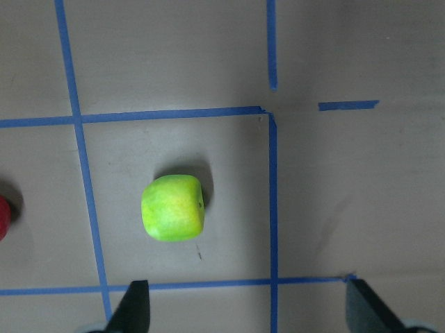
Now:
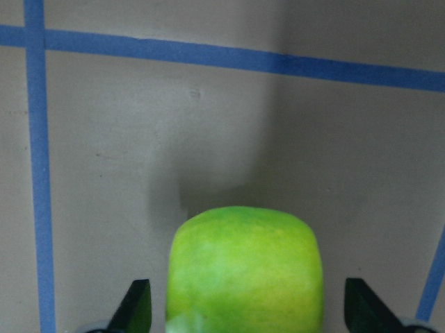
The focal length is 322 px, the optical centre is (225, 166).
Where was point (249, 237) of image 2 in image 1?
[168, 183]
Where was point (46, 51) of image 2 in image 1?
[82, 124]
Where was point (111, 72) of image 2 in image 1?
[110, 128]
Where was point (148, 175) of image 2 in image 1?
[132, 169]
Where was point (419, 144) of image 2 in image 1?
[246, 138]
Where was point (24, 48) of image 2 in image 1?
[73, 124]
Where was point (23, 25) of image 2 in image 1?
[72, 115]
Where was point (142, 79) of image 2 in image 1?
[123, 129]
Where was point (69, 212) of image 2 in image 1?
[100, 191]
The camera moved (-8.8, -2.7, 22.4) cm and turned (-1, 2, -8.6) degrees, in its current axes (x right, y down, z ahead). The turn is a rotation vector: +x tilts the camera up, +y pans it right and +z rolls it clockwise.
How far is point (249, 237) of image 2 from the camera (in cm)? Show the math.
Match in image 1: (168, 183)
Lens distortion: small
Corrected for the turn = (168, 183) rotated by (1, -2, 8.6) degrees = (155, 168)
Parallax in x = 155 − 249 = -94 px
Pixels from centre = 155 − 225 = -70 px
Depth = (focal length × move right − pixels from centre × move ahead) ÷ parallax = (322 × (-8.8) − (-70) × 22.4) ÷ (-94) = (-2833.6 − (-1568)) ÷ (-94) = -1265.6 ÷ (-94) = 13.5 cm
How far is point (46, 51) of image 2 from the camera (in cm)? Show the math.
Match in image 1: (82, 124)
Lens distortion: small
Corrected for the turn = (82, 124) rotated by (1, -2, 8.6) degrees = (76, 95)
Parallax in y = 95 − 51 = 44 px
Pixels from centre = 95 − 166 = -71 px
Depth = (focal length × move down − pixels from centre × move ahead) ÷ parallax = (322 × (-2.7) − (-71) × 22.4) ÷ 44 = (-869.4 − (-1590.4)) ÷ 44 = 721 ÷ 44 = 16.4 cm
